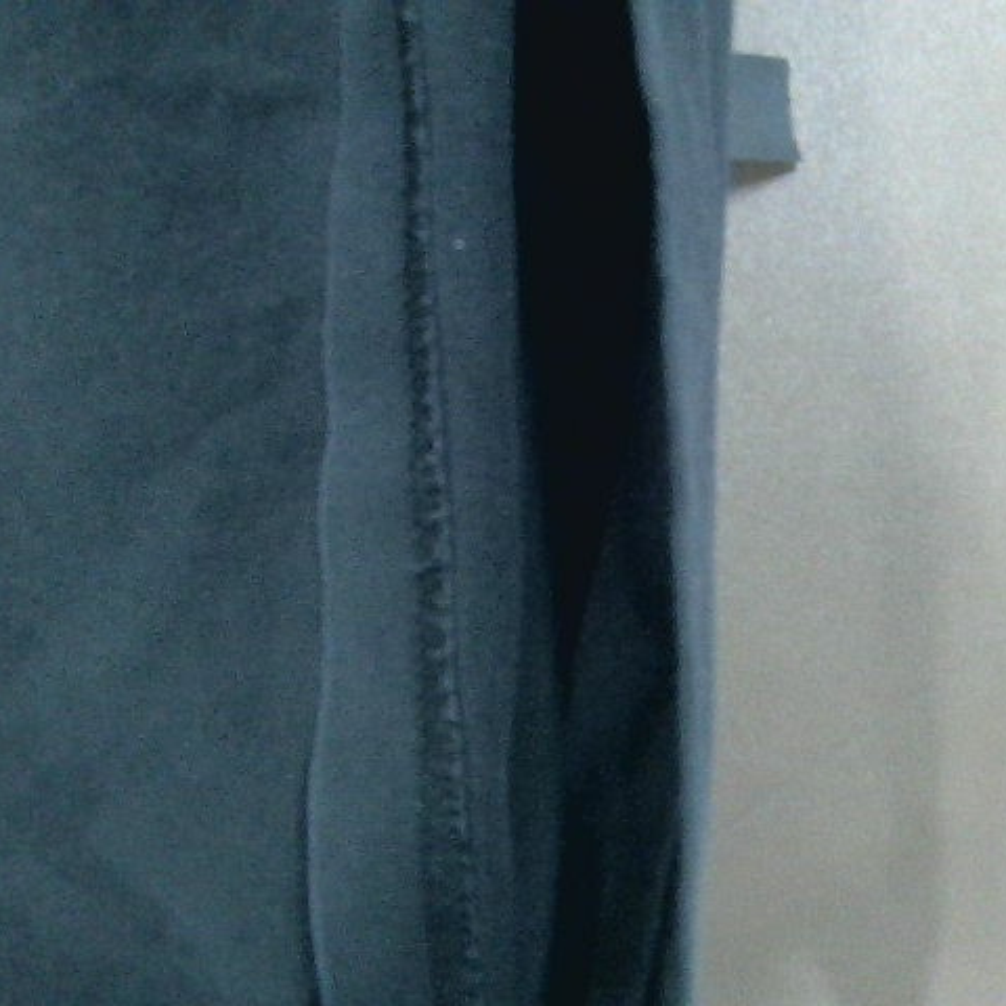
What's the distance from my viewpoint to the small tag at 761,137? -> Roughly 0.148 m from the viewpoint.
